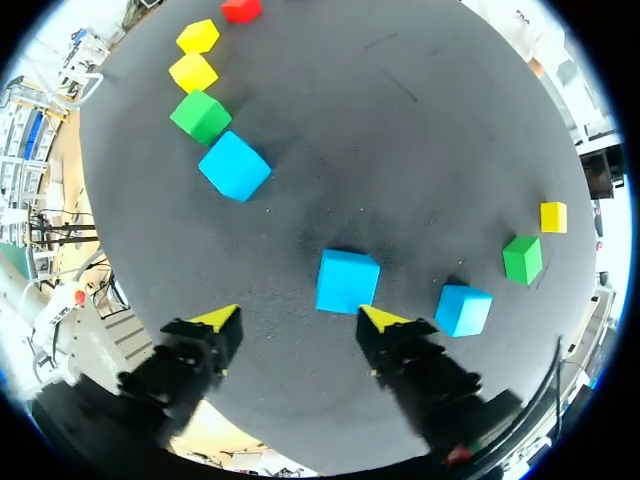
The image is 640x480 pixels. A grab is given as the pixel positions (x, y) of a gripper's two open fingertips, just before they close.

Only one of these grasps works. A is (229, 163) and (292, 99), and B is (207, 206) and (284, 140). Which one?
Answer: B

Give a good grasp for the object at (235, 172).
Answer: [[208, 201], [274, 137]]

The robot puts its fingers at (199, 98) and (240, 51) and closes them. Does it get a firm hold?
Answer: No

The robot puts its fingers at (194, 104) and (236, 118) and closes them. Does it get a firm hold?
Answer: Yes

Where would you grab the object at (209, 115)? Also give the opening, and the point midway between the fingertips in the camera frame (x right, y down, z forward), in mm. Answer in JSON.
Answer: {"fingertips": [[184, 151], [229, 92]], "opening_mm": 59, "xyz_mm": [-79, -88, 135]}

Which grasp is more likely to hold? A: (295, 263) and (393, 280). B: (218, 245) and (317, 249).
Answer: A

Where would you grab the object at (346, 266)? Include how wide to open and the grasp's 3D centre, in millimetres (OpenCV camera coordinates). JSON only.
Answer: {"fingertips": [[302, 272], [385, 279]], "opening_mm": 52, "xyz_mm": [23, 26, 126]}

